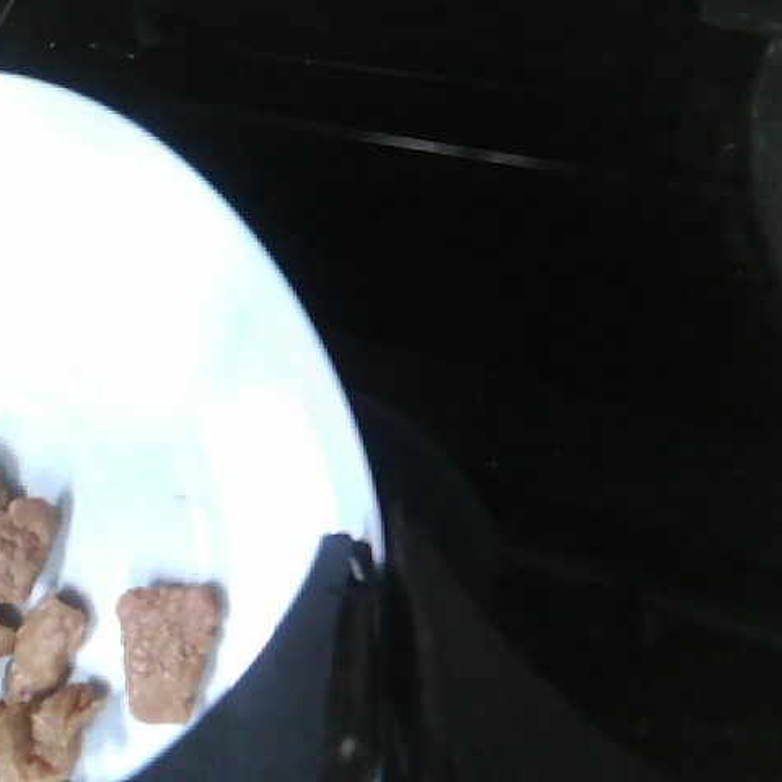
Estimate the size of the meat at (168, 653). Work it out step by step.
Physical span ≈ 2.3 cm
Endpoints: (168, 585), (168, 722)
Span in the image = 722 - 585 = 137 px
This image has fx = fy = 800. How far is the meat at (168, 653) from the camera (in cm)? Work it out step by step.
Distance from the camera = focal length · physical span / span in the image = 800 · 2.3 / 137 = 13.4 cm
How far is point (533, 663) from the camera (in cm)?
18.6
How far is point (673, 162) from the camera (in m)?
0.21
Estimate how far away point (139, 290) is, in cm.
14.6
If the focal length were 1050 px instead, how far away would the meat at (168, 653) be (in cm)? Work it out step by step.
Distance from the camera = focal length · physical span / span in the image = 1050 · 2.3 / 137 = 17.6 cm
